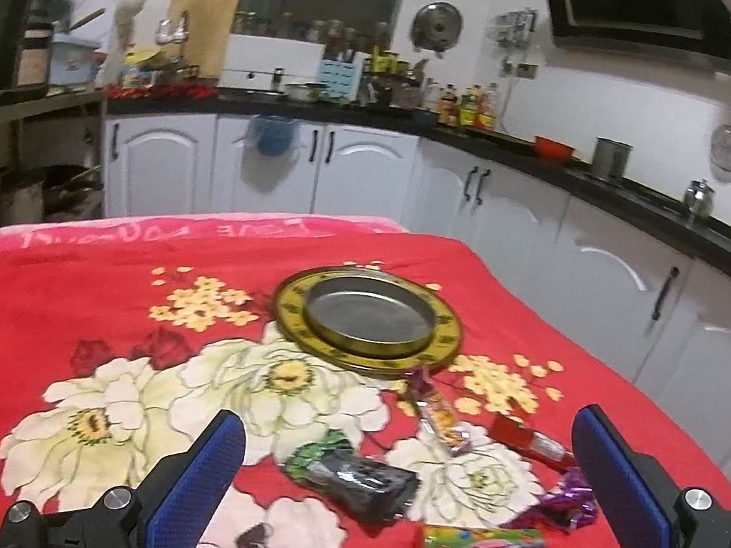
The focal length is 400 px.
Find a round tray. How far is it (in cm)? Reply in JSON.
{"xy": [369, 322], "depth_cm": 41.2}
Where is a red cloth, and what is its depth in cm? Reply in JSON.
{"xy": [75, 322], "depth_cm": 28.1}
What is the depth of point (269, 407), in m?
0.27
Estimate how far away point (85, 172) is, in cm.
88.5
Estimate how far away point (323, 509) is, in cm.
21.6
